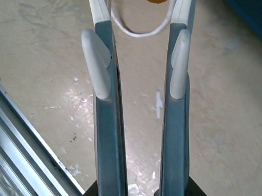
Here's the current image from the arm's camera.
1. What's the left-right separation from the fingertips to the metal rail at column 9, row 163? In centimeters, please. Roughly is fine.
Something like 19 centimeters to the left.
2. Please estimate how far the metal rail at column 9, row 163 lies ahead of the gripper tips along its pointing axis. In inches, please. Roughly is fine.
Close to 7 inches.
